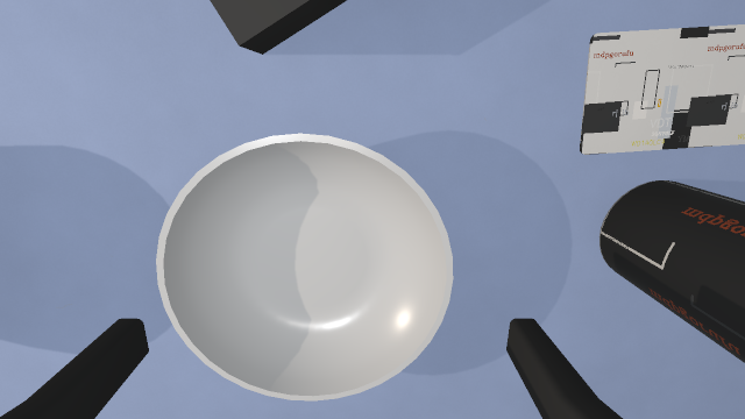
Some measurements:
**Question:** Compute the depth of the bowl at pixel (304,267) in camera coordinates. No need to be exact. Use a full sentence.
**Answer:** In this image, the depth of the bowl is roughly 197 millimetres.

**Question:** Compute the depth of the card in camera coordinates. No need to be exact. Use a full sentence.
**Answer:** In this image, the depth of the card is roughly 182 millimetres.

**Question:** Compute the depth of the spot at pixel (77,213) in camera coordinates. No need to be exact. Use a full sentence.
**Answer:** In this image, the depth of the spot at pixel (77,213) is roughly 188 millimetres.

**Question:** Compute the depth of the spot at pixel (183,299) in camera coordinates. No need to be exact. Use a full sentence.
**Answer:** In this image, the depth of the spot at pixel (183,299) is roughly 179 millimetres.

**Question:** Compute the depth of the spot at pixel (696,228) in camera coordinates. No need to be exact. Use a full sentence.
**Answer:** In this image, the depth of the spot at pixel (696,228) is roughly 150 millimetres.

